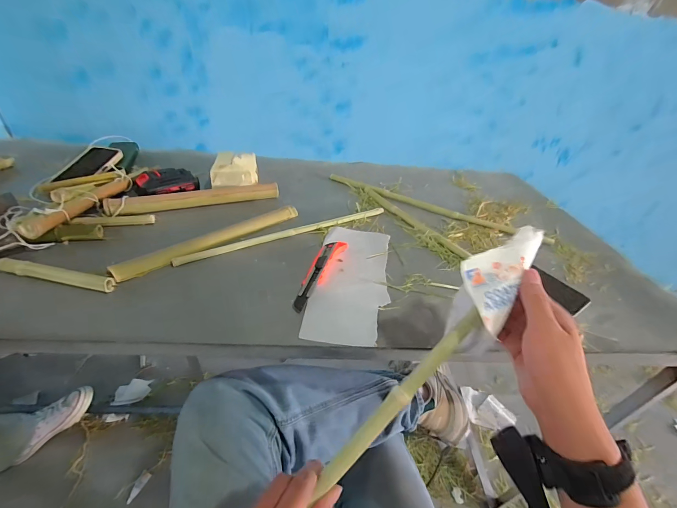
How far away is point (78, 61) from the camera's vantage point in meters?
1.074

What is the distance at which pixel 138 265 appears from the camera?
48.0 centimetres

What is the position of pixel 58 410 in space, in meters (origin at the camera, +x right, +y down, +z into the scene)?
(-0.795, 0.445, 0.876)

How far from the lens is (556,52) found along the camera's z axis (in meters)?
1.145

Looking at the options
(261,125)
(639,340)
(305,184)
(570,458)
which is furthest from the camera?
(261,125)

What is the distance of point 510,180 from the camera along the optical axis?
893mm

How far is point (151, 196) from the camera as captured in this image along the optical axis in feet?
2.028

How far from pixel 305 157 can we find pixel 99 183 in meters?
0.784

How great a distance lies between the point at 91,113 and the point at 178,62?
1.300ft

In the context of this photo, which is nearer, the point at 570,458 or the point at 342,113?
the point at 570,458

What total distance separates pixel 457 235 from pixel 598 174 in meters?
1.192

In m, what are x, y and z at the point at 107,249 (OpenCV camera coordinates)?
(-0.384, -0.008, 0.514)

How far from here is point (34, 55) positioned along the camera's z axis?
103.7cm

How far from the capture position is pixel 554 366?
10.88 inches

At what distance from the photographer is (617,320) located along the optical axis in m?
0.478

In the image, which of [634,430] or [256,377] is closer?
[256,377]

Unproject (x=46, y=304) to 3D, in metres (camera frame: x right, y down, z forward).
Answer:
(-0.380, 0.065, 0.402)

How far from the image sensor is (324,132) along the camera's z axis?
1.252 metres

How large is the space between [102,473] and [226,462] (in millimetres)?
772

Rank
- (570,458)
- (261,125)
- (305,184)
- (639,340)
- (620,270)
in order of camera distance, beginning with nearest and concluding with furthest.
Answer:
(570,458) < (639,340) < (620,270) < (305,184) < (261,125)

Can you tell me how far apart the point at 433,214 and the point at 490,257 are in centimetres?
40.4

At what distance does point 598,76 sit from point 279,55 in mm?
1188
